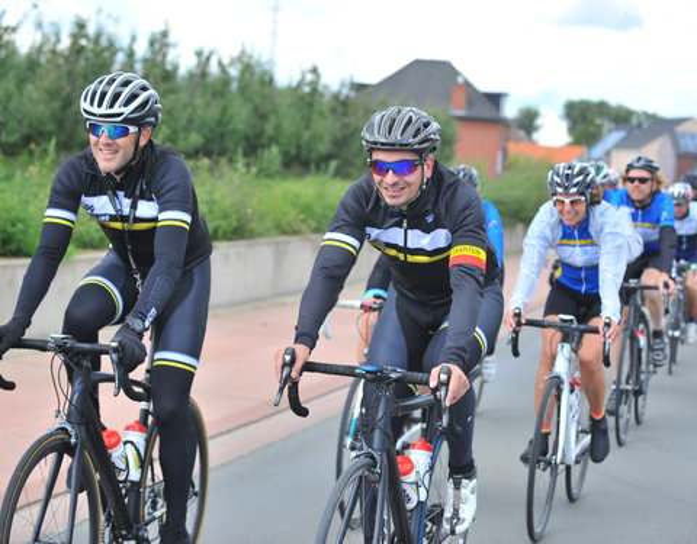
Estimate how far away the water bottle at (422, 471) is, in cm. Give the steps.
Endpoints: (420, 437), (420, 501)
True span ~ 25.0 cm
Span in the image = 501 - 437 = 64 px
Focal length ~ 950 px
Distance from the camera = focal length * true span / span in the image = 950 * 25.0 / 64 = 371.1 cm
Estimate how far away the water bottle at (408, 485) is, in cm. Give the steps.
Endpoints: (403, 454), (412, 509)
True span ~ 21.1 cm
Span in the image = sqrt((412 - 403)**2 + (509 - 454)**2) = 56 px
Distance from the camera = focal length * true span / span in the image = 950 * 21.1 / 56 = 357.9 cm
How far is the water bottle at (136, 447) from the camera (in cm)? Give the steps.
Endpoints: (136, 420), (131, 481)
True span ~ 25.3 cm
Span in the image = sqrt((136 - 131)**2 + (481 - 420)**2) = 61 px
Distance from the camera = focal length * true span / span in the image = 950 * 25.3 / 61 = 394.0 cm
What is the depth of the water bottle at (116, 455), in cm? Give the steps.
Endpoints: (107, 428), (124, 479)
True span ~ 21.3 cm
Span in the image = sqrt((124 - 107)**2 + (479 - 428)**2) = 54 px
Distance from the camera = focal length * true span / span in the image = 950 * 21.3 / 54 = 374.7 cm
